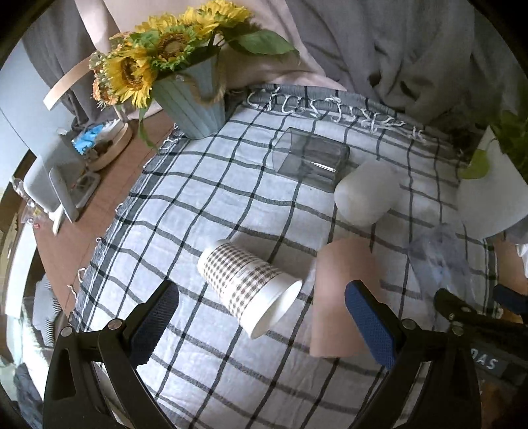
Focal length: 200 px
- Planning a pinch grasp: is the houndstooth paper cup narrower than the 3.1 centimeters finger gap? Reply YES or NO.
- NO
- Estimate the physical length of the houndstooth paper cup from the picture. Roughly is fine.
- 10 centimeters
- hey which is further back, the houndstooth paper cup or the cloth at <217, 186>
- The cloth
